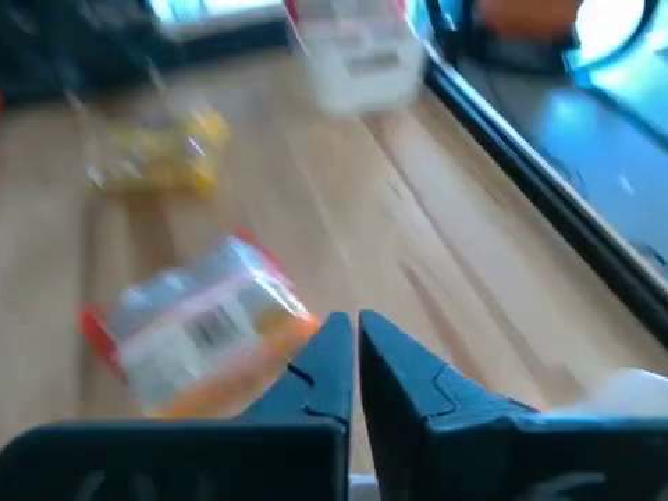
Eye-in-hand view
camera to pixel [142, 263] distance pls
a) 7.1 inches
b) 15.4 inches
c) 3.3 inches
d) 33.2 inches
b
Which one is more in the foreground, pixel [369, 386] or pixel [526, 53]?
a) pixel [369, 386]
b) pixel [526, 53]
a
How much further away from here is pixel [658, 78] than pixel [309, 66]?
a) 258.7 inches
b) 124.0 inches
c) 59.5 inches
c
Need depth of pixel [253, 372] from the camera.
a) 27.9 inches
b) 12.8 inches
b
how far pixel [658, 78] from pixel [142, 263]
a) 40.1 inches
b) 61.0 inches
c) 92.6 inches
d) 140.7 inches
c
Depth estimate for pixel [276, 368], please.
a) 24.4 inches
b) 12.9 inches
b
Please estimate how far pixel [526, 53] lies from pixel [309, 66].
a) 79.8 inches
b) 173.2 inches
a
